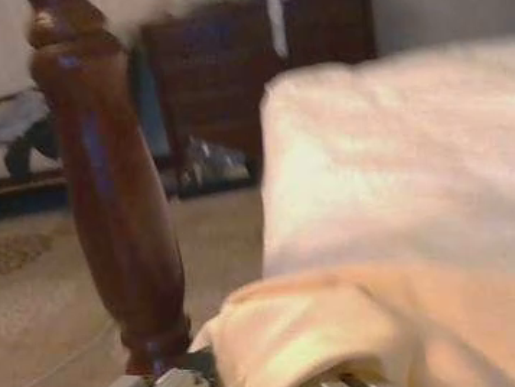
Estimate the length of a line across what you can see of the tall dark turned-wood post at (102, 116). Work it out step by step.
Real size ≈ 7.7 cm
Endpoints: (57, 130), (133, 107)
Size in pixels = √((133 − 57)² + (130 − 107)²) = 79 px
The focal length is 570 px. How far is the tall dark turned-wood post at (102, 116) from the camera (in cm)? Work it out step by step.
Depth = focal length × real size ÷ size in pixels = 570 × 7.7 ÷ 79 = 55.6 cm
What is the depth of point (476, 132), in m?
0.702
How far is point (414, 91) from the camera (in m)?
1.090
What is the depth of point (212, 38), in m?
2.903
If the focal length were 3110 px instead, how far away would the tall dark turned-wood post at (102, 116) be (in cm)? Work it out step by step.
Depth = focal length × real size ÷ size in pixels = 3110 × 7.7 ÷ 79 = 303.1 cm
